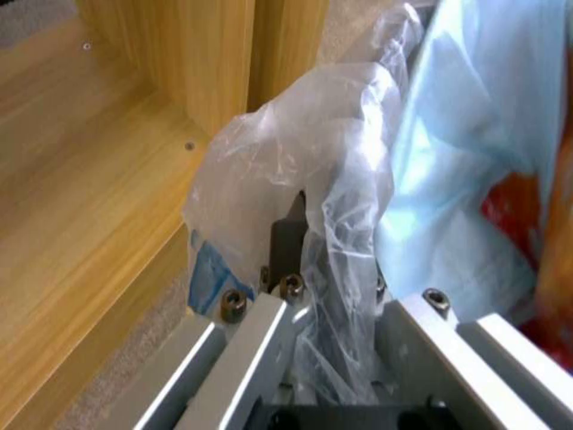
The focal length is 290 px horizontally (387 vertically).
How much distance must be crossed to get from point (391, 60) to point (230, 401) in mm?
142

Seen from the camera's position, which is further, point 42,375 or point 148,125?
point 148,125

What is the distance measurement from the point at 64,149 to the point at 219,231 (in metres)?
0.407

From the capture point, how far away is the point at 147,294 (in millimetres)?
401

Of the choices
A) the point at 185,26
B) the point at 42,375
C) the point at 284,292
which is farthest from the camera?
the point at 185,26

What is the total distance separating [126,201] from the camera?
41.1 centimetres

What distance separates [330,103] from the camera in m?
0.134

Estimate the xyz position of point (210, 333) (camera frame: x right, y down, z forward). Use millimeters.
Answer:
(-22, 26, 85)

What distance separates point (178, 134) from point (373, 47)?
0.389 metres

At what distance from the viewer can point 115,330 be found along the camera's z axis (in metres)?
0.374

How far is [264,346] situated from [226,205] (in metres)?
0.079

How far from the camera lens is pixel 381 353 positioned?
10.5 cm

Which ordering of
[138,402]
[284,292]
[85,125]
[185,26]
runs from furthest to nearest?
[85,125]
[185,26]
[284,292]
[138,402]

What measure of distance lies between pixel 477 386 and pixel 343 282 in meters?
0.045

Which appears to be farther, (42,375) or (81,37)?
(81,37)

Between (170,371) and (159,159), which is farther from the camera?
(159,159)

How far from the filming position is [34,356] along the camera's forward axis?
32.1 cm

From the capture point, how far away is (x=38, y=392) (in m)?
0.314

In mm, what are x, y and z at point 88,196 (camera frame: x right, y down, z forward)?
(-276, -22, 401)

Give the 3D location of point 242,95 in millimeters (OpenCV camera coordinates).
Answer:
(-58, -122, 388)

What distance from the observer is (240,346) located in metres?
0.080

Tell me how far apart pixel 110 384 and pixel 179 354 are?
0.369 meters

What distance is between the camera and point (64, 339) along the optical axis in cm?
33.3
